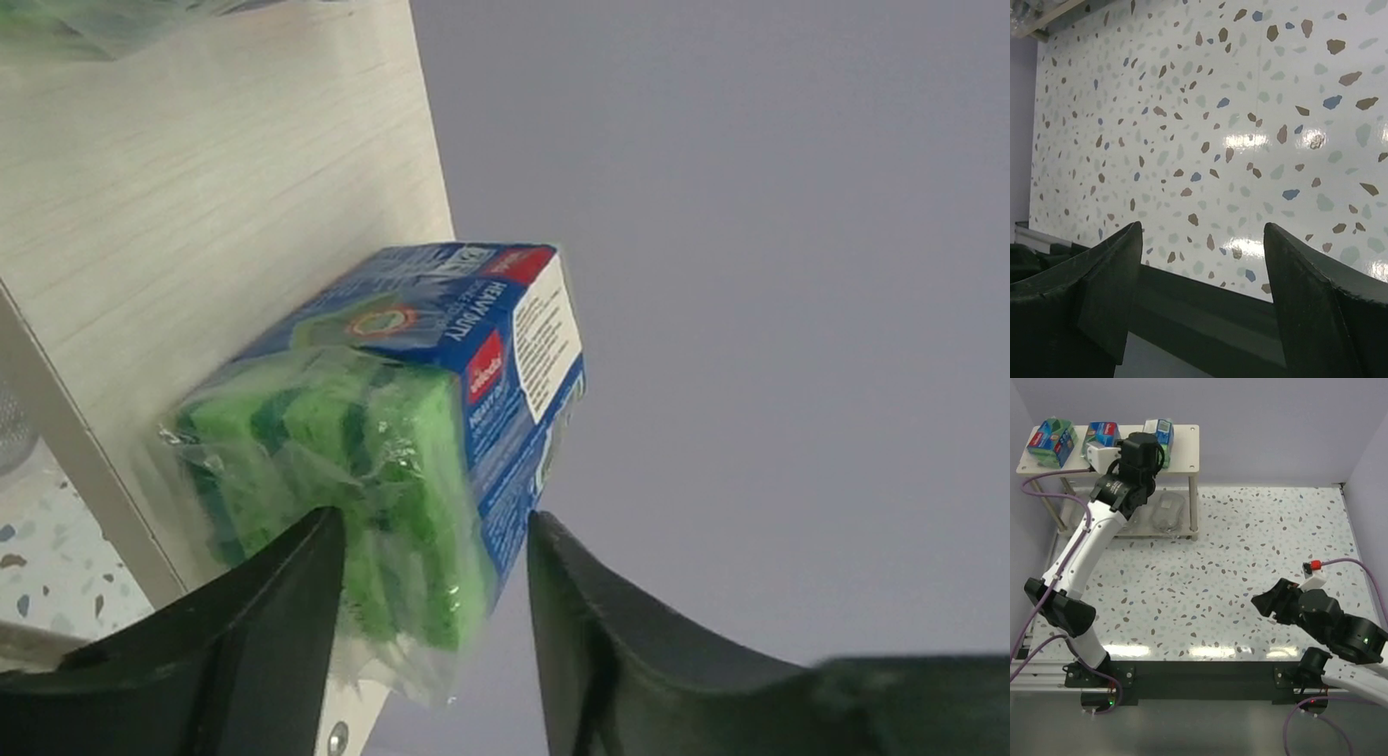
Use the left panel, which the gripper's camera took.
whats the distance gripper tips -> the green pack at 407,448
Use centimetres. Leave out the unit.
2.6
